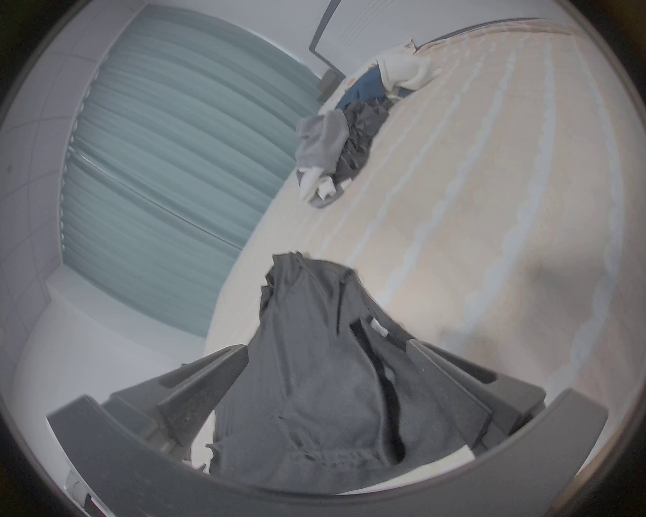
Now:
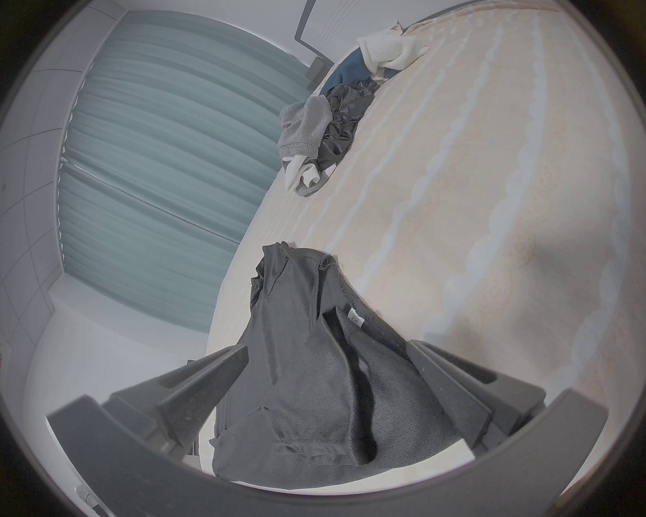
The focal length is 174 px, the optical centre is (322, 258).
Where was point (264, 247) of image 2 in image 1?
[275, 256]
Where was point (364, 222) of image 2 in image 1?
[385, 239]
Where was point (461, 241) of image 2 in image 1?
[478, 262]
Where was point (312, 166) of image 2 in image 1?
[328, 178]
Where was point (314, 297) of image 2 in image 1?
[334, 308]
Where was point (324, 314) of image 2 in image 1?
[351, 325]
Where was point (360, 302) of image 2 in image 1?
[383, 314]
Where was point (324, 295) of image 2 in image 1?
[344, 306]
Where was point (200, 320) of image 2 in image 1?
[198, 324]
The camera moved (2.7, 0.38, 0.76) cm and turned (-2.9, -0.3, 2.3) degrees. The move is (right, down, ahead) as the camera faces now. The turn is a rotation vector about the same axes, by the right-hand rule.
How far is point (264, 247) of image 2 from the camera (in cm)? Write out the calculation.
Match in image 1: (275, 256)
Lens distortion: small
With the camera's turn undone = (275, 256) rotated by (2.9, 0.3, -2.3) degrees = (276, 249)
Disparity in x = 276 - 264 = 12 px
Pixels from centre = 276 - 322 = -46 px
Depth = (focal length · move right - pixels from centre · move ahead) / disparity = (174 · 2.7 - (-46) · 0.76) / 12 = (469.8 - (-34.96)) / 12 = 504.76 / 12 = 42.1 cm
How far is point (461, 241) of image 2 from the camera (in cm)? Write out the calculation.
Match in image 1: (478, 262)
Lens distortion: too large to triangulate
Depth by eye ≈ 9.7 cm
